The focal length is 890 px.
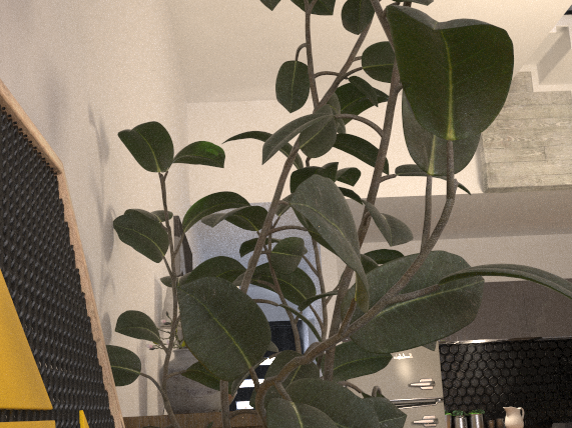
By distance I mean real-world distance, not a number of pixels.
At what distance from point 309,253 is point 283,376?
789 cm

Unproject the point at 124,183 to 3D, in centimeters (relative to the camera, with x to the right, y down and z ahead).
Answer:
(-53, -10, 290)

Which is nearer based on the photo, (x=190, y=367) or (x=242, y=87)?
(x=190, y=367)

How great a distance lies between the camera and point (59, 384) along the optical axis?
1.06 m

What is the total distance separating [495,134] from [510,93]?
36 cm

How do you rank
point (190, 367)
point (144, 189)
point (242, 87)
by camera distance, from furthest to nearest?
1. point (242, 87)
2. point (144, 189)
3. point (190, 367)

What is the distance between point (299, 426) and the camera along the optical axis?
110 centimetres

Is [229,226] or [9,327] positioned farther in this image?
[229,226]

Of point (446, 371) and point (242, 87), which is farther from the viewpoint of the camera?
point (446, 371)

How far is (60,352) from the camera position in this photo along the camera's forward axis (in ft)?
3.63

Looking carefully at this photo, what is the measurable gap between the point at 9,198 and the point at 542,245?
8.14m

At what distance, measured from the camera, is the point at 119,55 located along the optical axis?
9.55ft

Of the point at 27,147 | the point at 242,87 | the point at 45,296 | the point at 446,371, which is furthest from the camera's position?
the point at 446,371

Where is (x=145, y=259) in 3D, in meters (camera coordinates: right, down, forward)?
(-0.54, 0.18, 3.43)

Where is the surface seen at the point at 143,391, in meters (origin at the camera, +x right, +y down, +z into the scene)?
(-0.51, 0.64, 3.18)

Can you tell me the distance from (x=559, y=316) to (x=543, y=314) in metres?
0.15

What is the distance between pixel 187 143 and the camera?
6753mm

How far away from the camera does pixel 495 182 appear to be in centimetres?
667

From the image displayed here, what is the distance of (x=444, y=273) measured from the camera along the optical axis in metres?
1.15

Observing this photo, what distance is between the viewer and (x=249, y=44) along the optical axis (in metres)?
5.87

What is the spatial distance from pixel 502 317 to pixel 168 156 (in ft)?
20.5

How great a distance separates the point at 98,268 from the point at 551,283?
1549 millimetres

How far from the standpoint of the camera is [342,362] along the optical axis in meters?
2.10
